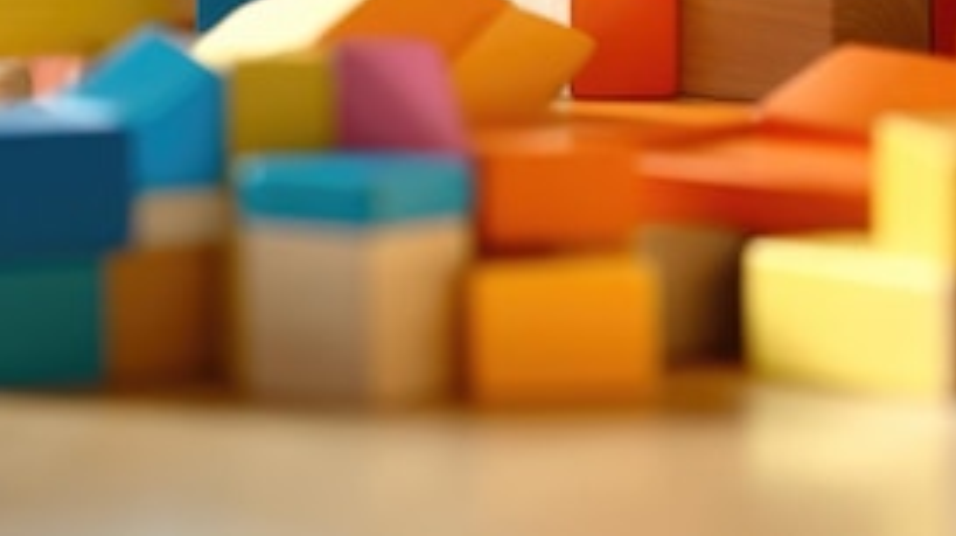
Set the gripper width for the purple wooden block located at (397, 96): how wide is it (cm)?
2.2cm
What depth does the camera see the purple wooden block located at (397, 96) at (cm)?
67.3cm
